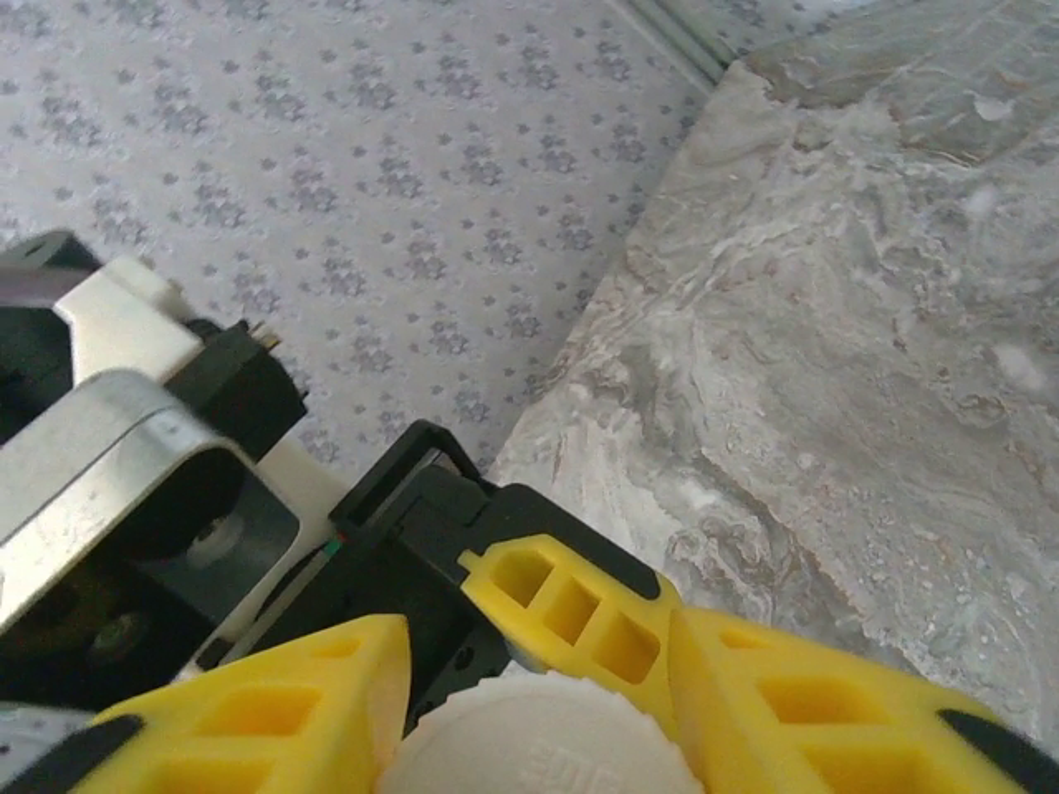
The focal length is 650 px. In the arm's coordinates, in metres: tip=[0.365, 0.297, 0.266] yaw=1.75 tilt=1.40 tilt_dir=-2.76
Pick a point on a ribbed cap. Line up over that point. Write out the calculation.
Ribbed cap: at (497, 758)
Spot straight below the gripper: below the picture
Gap right in the picture ≈ 0.003 m
Gap up in the picture ≈ -0.019 m (measured in the arm's xy plane; from this camera angle, the point appears above the landing spot)
Picture right, in the arm's axes = (cos(yaw), sin(yaw)) = (cos(1.75), sin(1.75)) = (-0.178, 0.984)
Picture up, in the arm's axes = (-sin(yaw), cos(yaw)) = (-0.984, -0.178)
Move = gap right × picture right + gap up × picture up = 0.003 × (-0.178, 0.984) + (-0.019) × (-0.984, -0.178) = (0.018, 0.006) m
Target = tip + move = (0.365, 0.297) + (0.018, 0.006) = (0.383, 0.303) m
Distance to move = √(0.018² + 0.006²) = 0.019 m
Lined up to begin with (within 0.02 m)? 0.019 < 0.02, so yes
